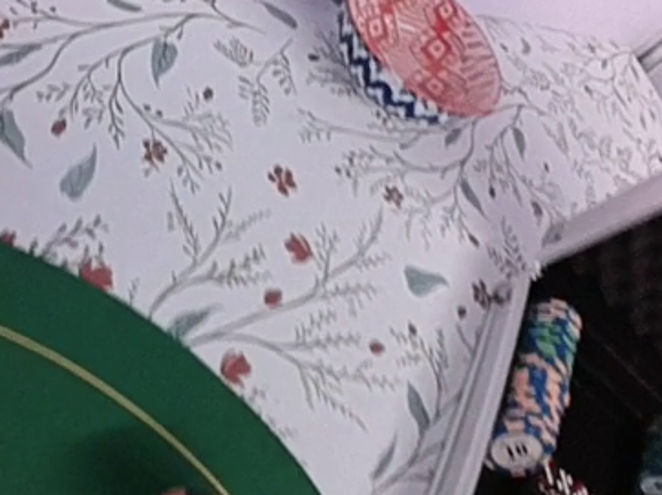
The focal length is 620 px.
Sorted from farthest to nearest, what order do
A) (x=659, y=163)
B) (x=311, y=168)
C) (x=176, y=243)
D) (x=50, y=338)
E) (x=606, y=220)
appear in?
1. (x=659, y=163)
2. (x=311, y=168)
3. (x=606, y=220)
4. (x=176, y=243)
5. (x=50, y=338)

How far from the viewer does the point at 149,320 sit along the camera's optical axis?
26.0cm

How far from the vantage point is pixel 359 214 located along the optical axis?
0.35 meters

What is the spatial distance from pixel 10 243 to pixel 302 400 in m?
0.15

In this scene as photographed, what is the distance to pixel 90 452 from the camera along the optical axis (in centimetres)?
22.3

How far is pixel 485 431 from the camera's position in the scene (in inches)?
11.57

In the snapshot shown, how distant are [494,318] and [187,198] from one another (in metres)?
0.19

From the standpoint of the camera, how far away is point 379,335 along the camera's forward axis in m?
0.32

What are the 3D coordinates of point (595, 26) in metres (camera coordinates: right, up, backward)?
(0.301, 0.247, -0.634)

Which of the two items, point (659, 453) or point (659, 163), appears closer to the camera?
point (659, 453)

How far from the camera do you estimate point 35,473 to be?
20.7 centimetres

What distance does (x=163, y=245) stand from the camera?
27.8cm

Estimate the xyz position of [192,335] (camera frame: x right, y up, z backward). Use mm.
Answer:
(-61, -39, -268)

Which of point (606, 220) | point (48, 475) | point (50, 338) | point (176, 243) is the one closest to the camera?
point (48, 475)

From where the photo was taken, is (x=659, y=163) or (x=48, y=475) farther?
(x=659, y=163)

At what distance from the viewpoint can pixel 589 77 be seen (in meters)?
0.60

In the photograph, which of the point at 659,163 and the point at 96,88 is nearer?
the point at 96,88

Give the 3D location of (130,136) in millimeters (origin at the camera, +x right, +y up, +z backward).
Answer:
(-98, 55, -292)

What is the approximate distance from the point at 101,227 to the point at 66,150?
42 millimetres

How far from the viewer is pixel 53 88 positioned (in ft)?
0.92

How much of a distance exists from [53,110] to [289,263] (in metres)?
0.14

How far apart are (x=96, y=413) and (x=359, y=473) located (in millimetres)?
126
